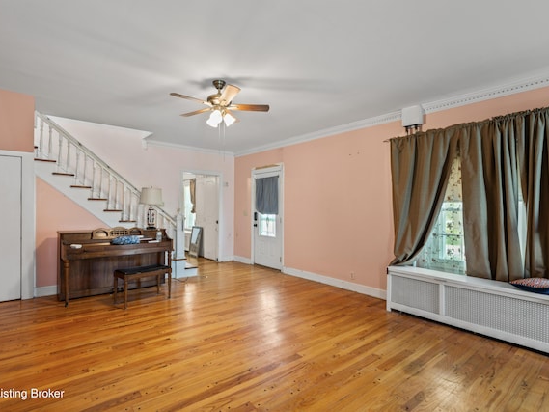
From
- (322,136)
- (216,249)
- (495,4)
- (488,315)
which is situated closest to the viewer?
(495,4)

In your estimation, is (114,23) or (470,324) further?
(470,324)

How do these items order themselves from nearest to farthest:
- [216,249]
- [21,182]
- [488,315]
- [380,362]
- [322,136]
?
[380,362] < [488,315] < [21,182] < [322,136] < [216,249]

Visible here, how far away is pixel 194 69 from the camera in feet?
9.87

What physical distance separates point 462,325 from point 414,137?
231cm

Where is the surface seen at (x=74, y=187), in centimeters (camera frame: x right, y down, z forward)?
(-298, -27, 443)

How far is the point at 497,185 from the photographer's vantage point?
3.34 metres

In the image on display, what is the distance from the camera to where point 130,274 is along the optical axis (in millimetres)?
3968

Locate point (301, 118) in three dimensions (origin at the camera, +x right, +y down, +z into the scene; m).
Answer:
(0.41, -1.34, 4.64)

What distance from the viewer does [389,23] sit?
2.34 m

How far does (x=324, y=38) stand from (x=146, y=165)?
4558 millimetres

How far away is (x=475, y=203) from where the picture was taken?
3.48m

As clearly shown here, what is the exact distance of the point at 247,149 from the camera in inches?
270

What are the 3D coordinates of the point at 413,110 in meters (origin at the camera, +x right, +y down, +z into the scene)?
(1.82, -1.25, 4.05)

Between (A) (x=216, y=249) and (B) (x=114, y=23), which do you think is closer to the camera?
(B) (x=114, y=23)

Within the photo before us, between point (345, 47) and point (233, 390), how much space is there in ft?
9.52

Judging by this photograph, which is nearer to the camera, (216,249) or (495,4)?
(495,4)

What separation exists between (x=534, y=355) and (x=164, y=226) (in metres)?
5.10

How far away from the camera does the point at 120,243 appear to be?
4235 millimetres

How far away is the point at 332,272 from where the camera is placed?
5.19 metres

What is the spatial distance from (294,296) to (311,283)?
888 mm

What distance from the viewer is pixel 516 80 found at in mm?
3313

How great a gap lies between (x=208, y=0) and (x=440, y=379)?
3270 mm
